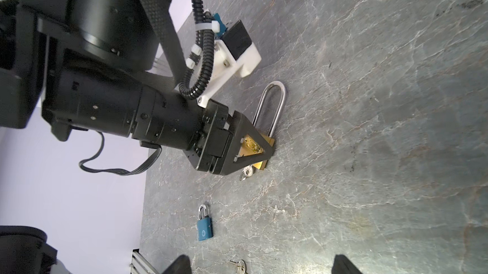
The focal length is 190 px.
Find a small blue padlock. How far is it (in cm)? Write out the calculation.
Position in the image: (204, 221)
Endpoints: (202, 204), (205, 239)
Size in the image = √((205 − 202)² + (239 − 204)²) = 35 px
Actual size ≈ 6.6 cm
Distance = focal length × actual size / size in the image = 190 × 6.6 / 35 = 35.8 cm
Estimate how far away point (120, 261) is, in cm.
68.0
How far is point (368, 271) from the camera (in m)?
0.168
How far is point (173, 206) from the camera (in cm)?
49.4
